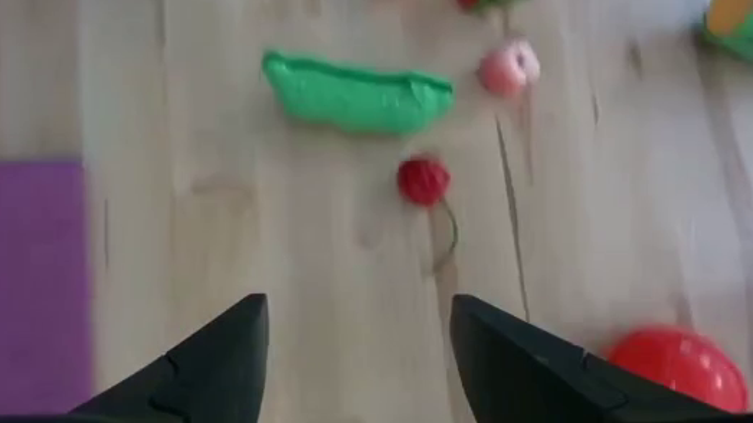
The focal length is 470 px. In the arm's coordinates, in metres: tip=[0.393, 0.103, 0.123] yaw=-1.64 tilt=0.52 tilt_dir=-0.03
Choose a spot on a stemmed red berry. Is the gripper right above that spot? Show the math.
Stemmed red berry: at (424, 182)
Where the gripper would land: (355, 313)
Offset right in the picture: about 0.034 m
Offset up in the picture: about 0.064 m
Picture right, in the arm's axes = (cos(yaw), sin(yaw)) = (cos(-1.64), sin(-1.64)) = (-0.069, -0.998)
Picture up, in the arm's axes = (-sin(yaw), cos(yaw)) = (0.998, -0.069)
Move = offset right * picture right + offset up * picture up = 0.034 * (-0.069, -0.998) + 0.064 * (0.998, -0.069) = (0.062, -0.038) m
New position = tip + move = (0.393, 0.103) + (0.062, -0.038) = (0.455, 0.065) m
Distance to move = sqrt(0.062^2 + (-0.038)^2) = 0.073 m
Lined up (within 0.02 m)? 0.073 >= 0.02, so no
